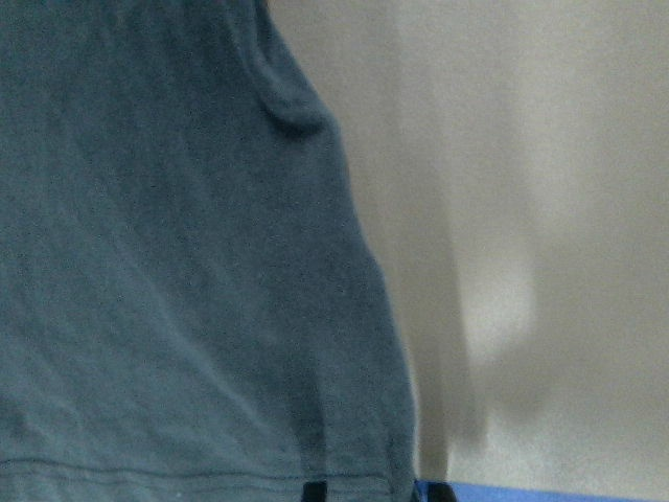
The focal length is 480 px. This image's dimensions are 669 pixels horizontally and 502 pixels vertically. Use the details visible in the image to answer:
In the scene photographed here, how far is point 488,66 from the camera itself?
4.63 inches

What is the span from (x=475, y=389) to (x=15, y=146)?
0.17 m

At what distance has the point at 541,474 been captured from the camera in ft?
0.47

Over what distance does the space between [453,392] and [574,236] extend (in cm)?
5.7

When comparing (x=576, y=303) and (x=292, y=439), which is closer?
(x=576, y=303)

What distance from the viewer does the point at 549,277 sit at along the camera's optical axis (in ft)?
0.42

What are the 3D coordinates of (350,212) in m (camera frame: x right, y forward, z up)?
(0.004, 0.132, 0.010)

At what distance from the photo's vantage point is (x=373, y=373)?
0.14 m

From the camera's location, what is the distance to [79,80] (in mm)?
147

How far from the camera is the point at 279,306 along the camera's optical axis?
14.3 cm

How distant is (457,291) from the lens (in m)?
0.14

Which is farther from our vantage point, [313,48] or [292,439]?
[292,439]

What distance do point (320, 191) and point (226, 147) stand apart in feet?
0.10

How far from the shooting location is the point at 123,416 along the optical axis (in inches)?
7.06

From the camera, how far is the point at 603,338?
0.13 m

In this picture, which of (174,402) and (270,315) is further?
(174,402)

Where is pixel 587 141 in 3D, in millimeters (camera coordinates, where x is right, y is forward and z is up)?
(62, 118, 26)

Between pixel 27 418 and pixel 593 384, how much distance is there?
208 millimetres

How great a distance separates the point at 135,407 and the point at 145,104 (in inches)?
4.24

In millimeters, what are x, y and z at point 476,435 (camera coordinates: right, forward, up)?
(43, 146, -56)

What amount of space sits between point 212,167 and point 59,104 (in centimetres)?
5.7
